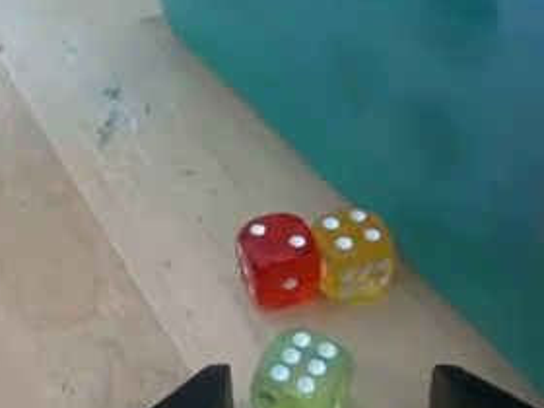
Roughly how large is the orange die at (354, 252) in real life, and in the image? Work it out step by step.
Actual span: about 1.9 cm
Edges: (348, 208), (362, 301)
Span in pixels = sqrt((362 - 348)^2 + (301 - 208)^2) = 94 px
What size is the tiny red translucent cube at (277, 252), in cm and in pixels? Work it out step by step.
Actual span: about 1.9 cm
Edges: (268, 214), (290, 304)
Span in pixels = sqrt((290 - 268)^2 + (304 - 214)^2) = 93 px
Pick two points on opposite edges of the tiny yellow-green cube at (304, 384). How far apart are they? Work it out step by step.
Actual span: about 1.7 cm
Edges: (258, 364), (345, 403)
Span in pixels = sqrt((345 - 258)^2 + (403 - 364)^2) = 95 px
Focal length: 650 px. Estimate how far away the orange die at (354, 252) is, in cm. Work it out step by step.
Depth = focal length * actual span / span in pixels = 650 * 1.9 / 94 = 13.1 cm
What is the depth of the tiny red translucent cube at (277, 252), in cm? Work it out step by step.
Depth = focal length * actual span / span in pixels = 650 * 1.9 / 93 = 13.3 cm
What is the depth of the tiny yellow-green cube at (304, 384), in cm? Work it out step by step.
Depth = focal length * actual span / span in pixels = 650 * 1.7 / 95 = 11.6 cm
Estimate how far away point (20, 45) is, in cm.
20.3
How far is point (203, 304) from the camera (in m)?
0.136
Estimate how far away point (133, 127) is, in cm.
17.4
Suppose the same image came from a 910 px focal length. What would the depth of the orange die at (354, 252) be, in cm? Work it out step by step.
Depth = focal length * actual span / span in pixels = 910 * 1.9 / 94 = 18.4 cm
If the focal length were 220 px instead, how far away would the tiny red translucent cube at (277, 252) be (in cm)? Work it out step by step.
Depth = focal length * actual span / span in pixels = 220 * 1.9 / 93 = 4.5 cm
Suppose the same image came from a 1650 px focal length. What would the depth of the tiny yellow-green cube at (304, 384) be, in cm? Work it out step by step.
Depth = focal length * actual span / span in pixels = 1650 * 1.7 / 95 = 29.5 cm
